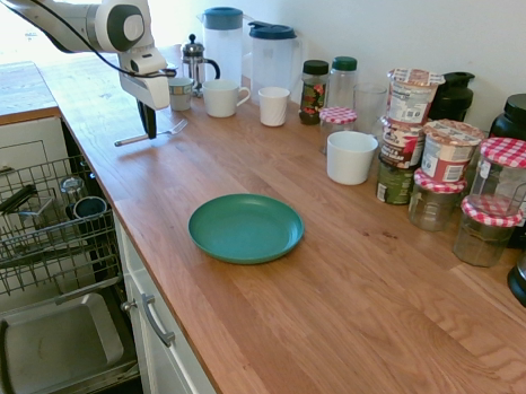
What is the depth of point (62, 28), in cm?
82.8
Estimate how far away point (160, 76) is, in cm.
91.7
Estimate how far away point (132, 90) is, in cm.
101.8
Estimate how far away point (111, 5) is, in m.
0.806
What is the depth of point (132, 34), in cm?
83.9
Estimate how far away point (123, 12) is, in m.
0.809
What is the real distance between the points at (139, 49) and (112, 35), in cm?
11.0
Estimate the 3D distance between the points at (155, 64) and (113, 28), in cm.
12.1
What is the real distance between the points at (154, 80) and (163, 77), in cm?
2.2
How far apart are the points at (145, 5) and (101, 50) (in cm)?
14.0
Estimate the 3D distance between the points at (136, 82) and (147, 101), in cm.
6.1
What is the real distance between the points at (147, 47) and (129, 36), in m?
0.092
